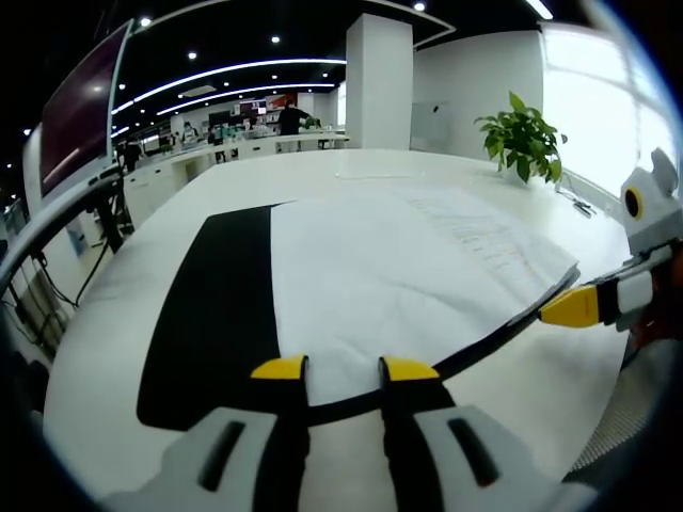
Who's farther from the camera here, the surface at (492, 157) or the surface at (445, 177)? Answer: The surface at (492, 157).
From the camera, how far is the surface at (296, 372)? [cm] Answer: 8.8 centimeters.
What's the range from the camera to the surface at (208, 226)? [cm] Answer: 28.3 centimeters.
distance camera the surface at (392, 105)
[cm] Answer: 236.2 centimeters.
